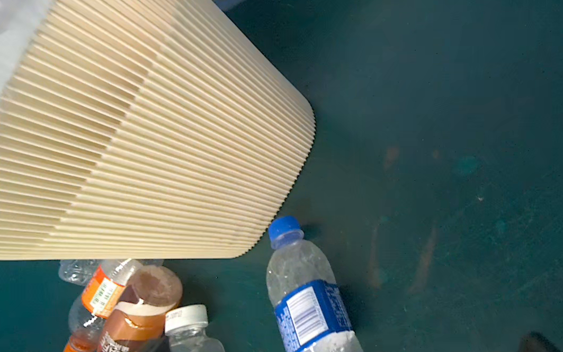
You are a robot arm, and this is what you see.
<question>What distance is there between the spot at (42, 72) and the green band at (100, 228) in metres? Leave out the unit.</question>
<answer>No green band visible.</answer>
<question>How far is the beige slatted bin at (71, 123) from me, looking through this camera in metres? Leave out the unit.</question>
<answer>0.208</answer>
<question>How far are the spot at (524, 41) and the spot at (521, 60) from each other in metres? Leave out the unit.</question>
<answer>0.017</answer>
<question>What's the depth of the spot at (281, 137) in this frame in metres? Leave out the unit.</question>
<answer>0.338</answer>
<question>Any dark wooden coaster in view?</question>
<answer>No.</answer>
